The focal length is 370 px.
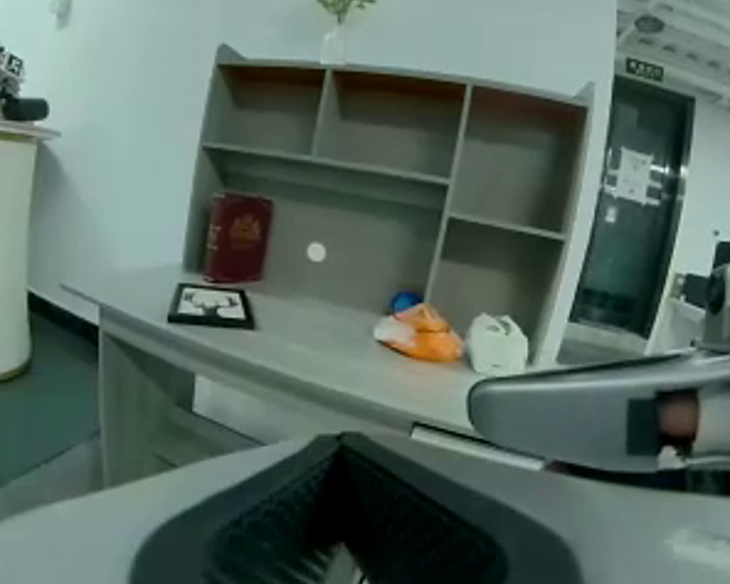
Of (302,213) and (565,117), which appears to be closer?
(565,117)

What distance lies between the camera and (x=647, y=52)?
6.975ft

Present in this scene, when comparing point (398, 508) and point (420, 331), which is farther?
point (420, 331)

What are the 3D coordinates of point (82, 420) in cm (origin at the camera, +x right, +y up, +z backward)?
(-74.1, -35.9, -81.2)

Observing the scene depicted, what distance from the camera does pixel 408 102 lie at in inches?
32.36

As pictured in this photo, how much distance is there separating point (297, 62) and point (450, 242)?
545mm

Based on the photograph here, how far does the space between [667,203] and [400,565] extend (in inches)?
153.35

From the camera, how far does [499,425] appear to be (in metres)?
0.14

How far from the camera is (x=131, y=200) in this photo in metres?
1.05

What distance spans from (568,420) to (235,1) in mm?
1241

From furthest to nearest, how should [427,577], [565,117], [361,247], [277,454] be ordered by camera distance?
[361,247] > [565,117] > [277,454] > [427,577]

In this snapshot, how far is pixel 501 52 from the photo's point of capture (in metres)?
0.76

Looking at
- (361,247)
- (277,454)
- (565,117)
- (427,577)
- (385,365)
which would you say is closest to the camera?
(427,577)

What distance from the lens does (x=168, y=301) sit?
663 millimetres

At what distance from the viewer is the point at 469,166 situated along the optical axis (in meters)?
0.82

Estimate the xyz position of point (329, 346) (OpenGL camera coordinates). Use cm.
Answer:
(-6.2, -9.6, -65.1)

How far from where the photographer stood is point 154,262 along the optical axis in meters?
1.07

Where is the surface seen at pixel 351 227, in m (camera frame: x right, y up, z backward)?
(-0.032, 0.159, -0.910)

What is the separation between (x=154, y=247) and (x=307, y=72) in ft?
2.36

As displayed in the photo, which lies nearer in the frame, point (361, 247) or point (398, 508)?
point (398, 508)

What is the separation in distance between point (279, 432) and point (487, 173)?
0.88 metres

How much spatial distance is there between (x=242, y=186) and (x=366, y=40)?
50.1 cm

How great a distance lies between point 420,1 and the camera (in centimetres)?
76.5
